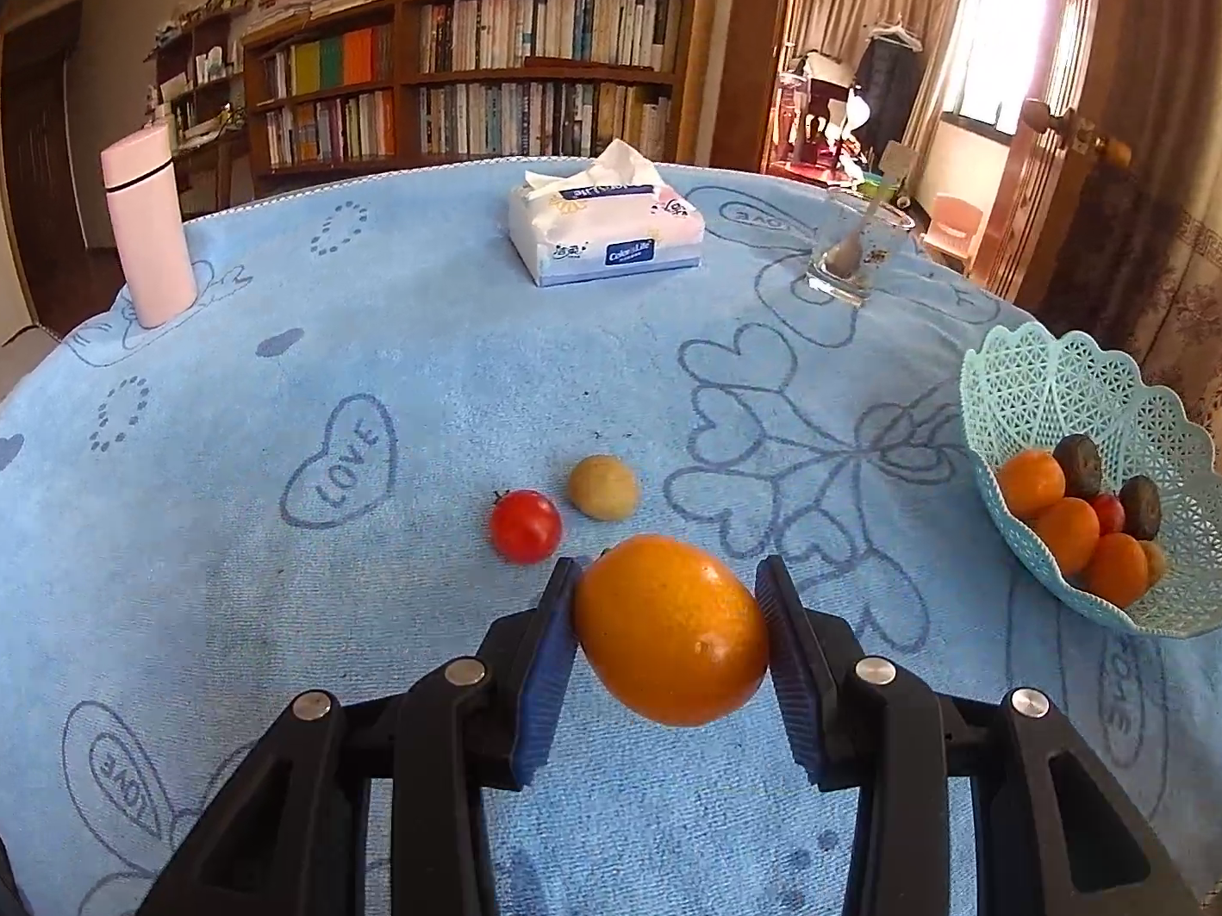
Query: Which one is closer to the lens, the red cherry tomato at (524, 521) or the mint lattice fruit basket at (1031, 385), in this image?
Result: The red cherry tomato.
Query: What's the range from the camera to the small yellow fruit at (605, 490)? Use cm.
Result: ~20.3 cm.
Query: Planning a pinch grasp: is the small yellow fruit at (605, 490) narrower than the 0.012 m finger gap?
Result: No.
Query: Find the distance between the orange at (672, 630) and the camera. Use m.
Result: ~0.092 m.
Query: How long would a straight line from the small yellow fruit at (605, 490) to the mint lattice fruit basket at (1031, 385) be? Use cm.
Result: ~26.8 cm.
